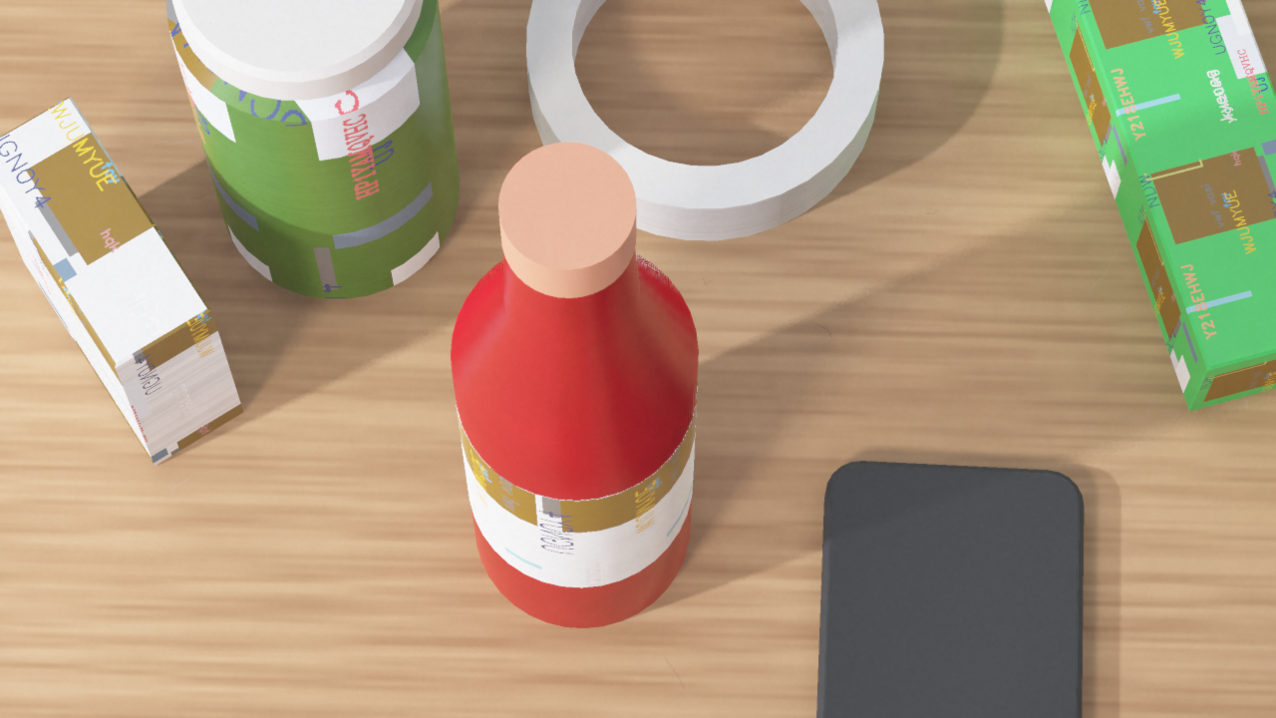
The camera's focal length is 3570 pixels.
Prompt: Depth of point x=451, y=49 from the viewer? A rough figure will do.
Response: Close to 104 cm.

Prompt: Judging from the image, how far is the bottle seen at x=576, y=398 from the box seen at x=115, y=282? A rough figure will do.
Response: I'd say 16 cm.

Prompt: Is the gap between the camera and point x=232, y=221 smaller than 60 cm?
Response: no

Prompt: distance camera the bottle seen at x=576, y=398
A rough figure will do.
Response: Approximately 83 cm.

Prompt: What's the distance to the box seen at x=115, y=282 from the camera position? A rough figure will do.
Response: 93 cm, roughly.

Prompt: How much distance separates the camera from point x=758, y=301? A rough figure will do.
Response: Looks like 101 cm.

